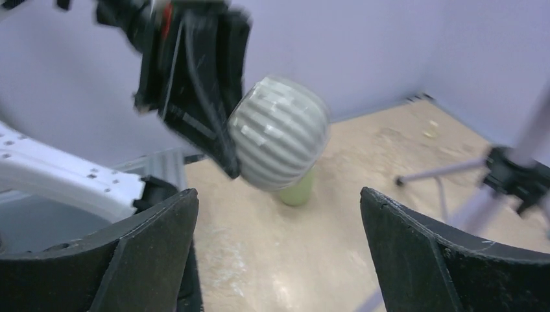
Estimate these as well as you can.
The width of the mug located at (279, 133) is 7.6 centimeters.
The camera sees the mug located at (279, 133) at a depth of 21.2 centimeters.
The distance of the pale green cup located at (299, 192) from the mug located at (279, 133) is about 33.5 centimeters.
